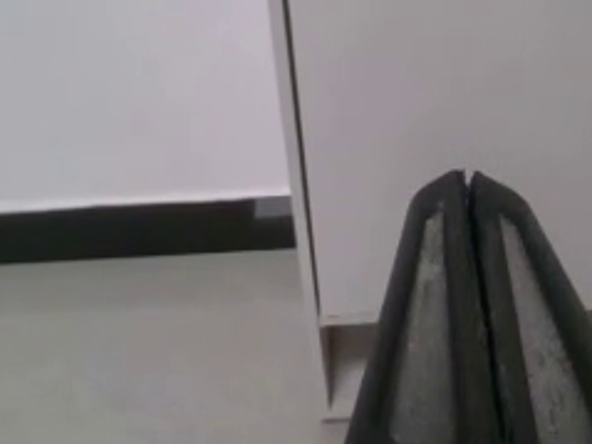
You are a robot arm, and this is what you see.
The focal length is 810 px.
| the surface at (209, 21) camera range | 0.654 m |
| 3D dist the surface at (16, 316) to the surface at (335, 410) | 0.306 m |
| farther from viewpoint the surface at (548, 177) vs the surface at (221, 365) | the surface at (221, 365) |
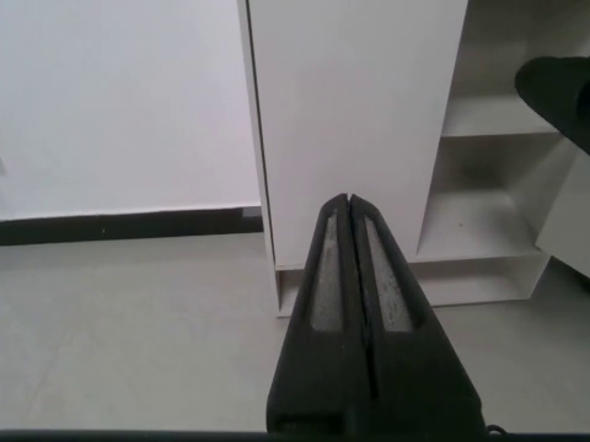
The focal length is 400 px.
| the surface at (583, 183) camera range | 0.472 m |
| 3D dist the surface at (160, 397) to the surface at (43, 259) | 0.372 m |
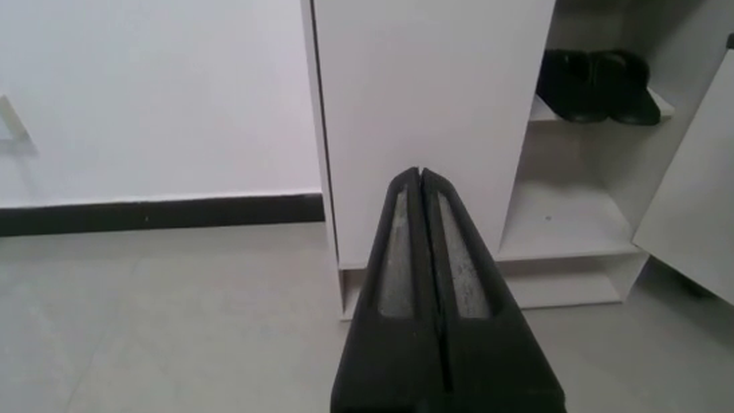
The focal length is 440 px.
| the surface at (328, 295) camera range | 0.650 m |
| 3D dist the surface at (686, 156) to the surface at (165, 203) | 0.717 m |
